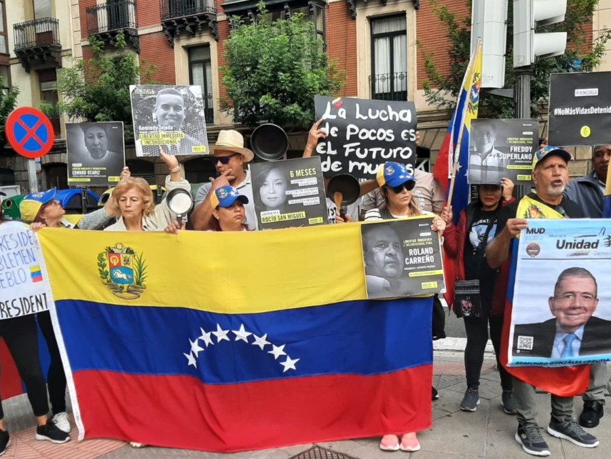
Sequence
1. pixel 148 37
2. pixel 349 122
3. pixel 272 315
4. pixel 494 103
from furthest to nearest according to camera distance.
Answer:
pixel 148 37
pixel 494 103
pixel 349 122
pixel 272 315

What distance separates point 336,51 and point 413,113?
15.6 m

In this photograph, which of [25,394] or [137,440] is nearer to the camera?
[137,440]

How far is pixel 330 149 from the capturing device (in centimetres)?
516

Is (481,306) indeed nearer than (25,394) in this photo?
Yes

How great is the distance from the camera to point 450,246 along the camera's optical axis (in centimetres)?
457

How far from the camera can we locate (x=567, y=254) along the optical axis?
385 centimetres

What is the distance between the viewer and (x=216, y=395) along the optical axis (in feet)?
13.2

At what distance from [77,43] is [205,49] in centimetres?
642

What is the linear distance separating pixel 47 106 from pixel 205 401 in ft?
71.8

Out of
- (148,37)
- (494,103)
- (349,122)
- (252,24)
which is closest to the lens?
(349,122)

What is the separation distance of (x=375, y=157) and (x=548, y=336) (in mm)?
2059

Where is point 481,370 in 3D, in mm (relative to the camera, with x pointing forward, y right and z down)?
(5681, 1628, 1305)

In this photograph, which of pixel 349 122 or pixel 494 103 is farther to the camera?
pixel 494 103

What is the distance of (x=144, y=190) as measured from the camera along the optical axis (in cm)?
455

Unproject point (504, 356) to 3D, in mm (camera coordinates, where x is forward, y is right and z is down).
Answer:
(3994, 1290, 824)

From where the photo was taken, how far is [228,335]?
4011 mm

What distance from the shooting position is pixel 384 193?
14.4 feet

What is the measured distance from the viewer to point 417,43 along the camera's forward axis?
17144mm

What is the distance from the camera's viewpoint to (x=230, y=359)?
13.2 ft

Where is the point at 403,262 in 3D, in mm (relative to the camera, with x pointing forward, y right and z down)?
(4001, 638, 212)

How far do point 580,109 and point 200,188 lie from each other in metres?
3.09

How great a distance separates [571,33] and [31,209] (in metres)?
13.7
